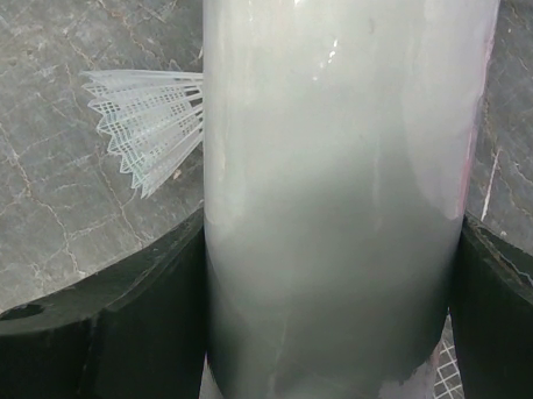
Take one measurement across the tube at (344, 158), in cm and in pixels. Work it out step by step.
Physical span ≈ 5.6 cm
Opposite edges: (205, 158), (471, 158)
Span in pixels = 471 - 205 = 266 px
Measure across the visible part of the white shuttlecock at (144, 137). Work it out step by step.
Physical span ≈ 6.5 cm
Opposite edges: (142, 71), (146, 196)
Span in pixels = sqrt((146 - 142)^2 + (196 - 71)^2) = 125 px
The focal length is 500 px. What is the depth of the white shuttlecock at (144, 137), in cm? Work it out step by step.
Depth = focal length * physical span / span in pixels = 500 * 6.5 / 125 = 26.0 cm
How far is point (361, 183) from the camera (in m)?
0.094
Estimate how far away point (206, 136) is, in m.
0.108
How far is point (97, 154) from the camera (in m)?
0.257
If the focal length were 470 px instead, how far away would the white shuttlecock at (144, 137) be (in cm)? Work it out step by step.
Depth = focal length * physical span / span in pixels = 470 * 6.5 / 125 = 24.4 cm
